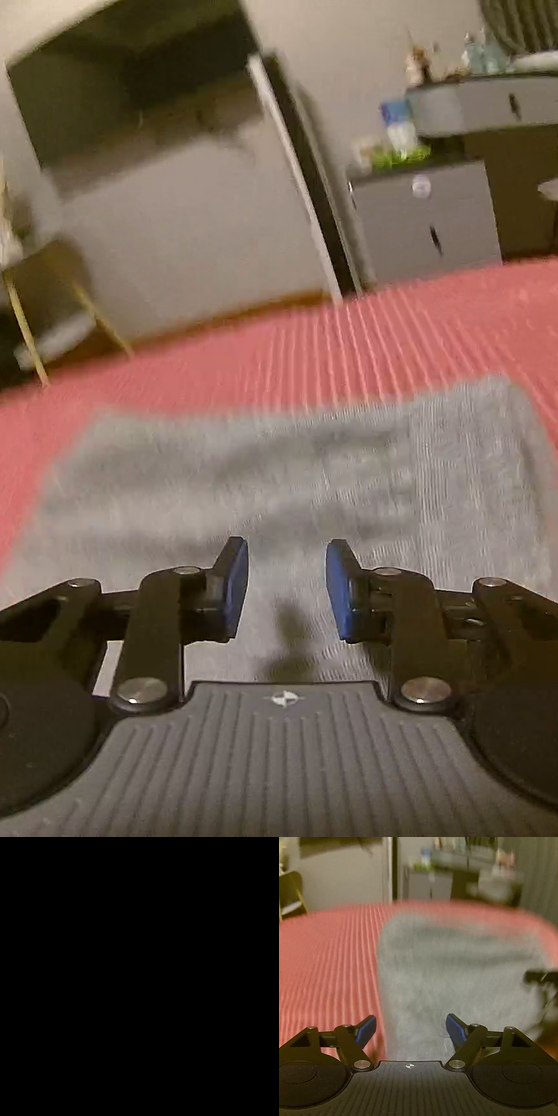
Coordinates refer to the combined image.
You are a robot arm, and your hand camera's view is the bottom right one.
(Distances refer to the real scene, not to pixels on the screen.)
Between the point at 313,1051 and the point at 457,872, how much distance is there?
5.393ft

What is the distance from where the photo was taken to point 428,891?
1.311 meters

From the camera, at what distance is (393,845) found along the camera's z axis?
3.568 ft

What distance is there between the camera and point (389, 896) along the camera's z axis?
1.453 meters

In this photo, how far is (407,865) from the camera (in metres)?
1.362

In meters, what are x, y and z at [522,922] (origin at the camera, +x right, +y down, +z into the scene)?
(0.414, -0.215, 0.511)

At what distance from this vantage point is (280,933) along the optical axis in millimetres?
348

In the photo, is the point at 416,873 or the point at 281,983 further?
the point at 416,873

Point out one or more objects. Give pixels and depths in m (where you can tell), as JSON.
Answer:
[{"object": "red ribbed bedspread", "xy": [312, 965], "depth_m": 0.264}, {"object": "yellow-legged side table", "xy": [284, 886]}, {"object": "grey pants", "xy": [452, 970]}]

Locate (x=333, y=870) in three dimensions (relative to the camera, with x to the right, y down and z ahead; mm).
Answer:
(-927, -1202, 1303)

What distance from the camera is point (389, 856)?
3.783 feet

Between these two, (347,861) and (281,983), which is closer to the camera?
(281,983)

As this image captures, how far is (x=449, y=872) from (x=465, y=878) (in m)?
0.186

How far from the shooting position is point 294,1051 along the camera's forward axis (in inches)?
2.14

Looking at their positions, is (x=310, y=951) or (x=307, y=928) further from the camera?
(x=307, y=928)

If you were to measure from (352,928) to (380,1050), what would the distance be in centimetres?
31.5

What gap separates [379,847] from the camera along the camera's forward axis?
4.130 ft

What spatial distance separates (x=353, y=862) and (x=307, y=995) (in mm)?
1766
